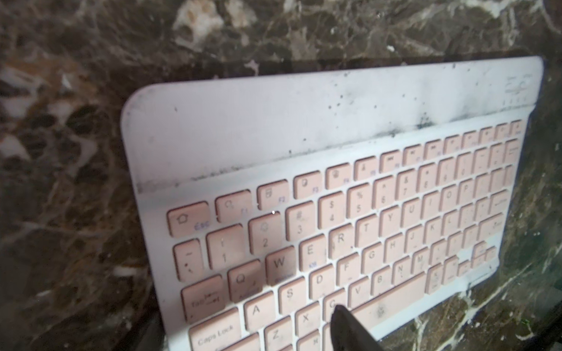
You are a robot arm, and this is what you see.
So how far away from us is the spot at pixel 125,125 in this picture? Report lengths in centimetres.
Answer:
7.1 cm
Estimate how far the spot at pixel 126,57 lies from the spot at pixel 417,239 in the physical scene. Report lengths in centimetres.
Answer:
16.8 cm
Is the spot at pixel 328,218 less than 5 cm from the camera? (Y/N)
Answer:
N
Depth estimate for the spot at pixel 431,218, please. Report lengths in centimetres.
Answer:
16.2 cm
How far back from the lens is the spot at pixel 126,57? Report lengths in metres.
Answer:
0.070 m
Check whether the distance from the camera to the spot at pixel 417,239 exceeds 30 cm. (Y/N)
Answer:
N
